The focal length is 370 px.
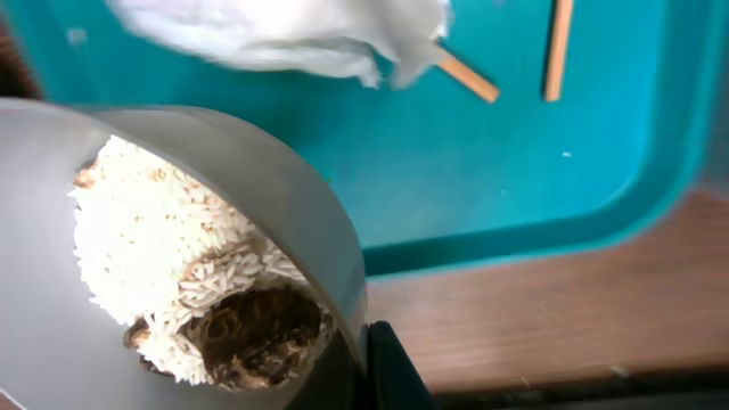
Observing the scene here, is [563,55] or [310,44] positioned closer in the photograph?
[310,44]

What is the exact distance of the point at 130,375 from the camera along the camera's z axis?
0.13 metres

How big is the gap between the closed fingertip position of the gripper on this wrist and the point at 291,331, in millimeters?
22

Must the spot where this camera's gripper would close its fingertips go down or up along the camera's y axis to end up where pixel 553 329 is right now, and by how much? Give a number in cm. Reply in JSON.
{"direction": "down", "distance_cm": 4.8}

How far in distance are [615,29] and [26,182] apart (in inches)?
8.95

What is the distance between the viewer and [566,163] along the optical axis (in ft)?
0.63

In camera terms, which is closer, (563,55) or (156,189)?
(156,189)

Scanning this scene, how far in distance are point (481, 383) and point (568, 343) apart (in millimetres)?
67

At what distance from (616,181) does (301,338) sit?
0.608 ft

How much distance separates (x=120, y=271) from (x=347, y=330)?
0.09 m

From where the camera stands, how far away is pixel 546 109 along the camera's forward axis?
182 millimetres

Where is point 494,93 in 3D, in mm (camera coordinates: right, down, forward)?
(61, -53, 175)

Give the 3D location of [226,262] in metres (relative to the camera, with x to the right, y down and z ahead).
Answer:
(-0.039, 0.016, 0.105)

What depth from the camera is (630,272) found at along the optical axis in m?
0.22

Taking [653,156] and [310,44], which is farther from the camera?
[653,156]

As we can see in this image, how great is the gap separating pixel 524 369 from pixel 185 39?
0.28 m

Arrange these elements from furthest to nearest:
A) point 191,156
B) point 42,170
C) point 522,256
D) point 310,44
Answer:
point 522,256, point 310,44, point 42,170, point 191,156

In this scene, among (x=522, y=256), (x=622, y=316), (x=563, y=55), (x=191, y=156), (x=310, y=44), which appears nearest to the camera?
(x=191, y=156)

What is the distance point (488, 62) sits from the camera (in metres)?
0.17

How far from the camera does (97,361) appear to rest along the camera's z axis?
0.404 ft

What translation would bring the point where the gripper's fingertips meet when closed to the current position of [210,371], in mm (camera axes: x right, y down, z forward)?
(-43, 13, 9)

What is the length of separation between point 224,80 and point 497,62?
0.13 metres

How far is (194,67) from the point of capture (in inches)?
7.11

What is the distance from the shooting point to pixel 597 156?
0.627 feet

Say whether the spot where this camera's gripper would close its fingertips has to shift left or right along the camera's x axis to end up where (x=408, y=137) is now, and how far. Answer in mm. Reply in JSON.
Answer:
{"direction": "right", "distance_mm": 23}

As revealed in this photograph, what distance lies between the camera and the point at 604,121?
0.18 meters

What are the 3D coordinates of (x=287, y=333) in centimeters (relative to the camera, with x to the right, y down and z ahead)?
(-2.2, 3.6, 10.5)
